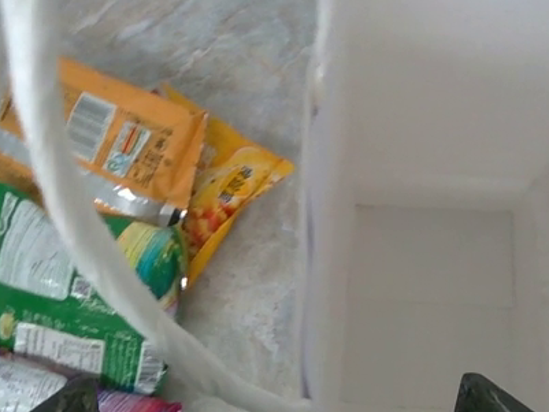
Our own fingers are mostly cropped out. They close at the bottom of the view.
**Give the lateral move that would center the gripper on the yellow-orange snack packet at (238, 170).**
26 mm to the left

**how much further does the gripper need to advance to be level with the yellow-orange snack packet at (238, 170)**
287 mm

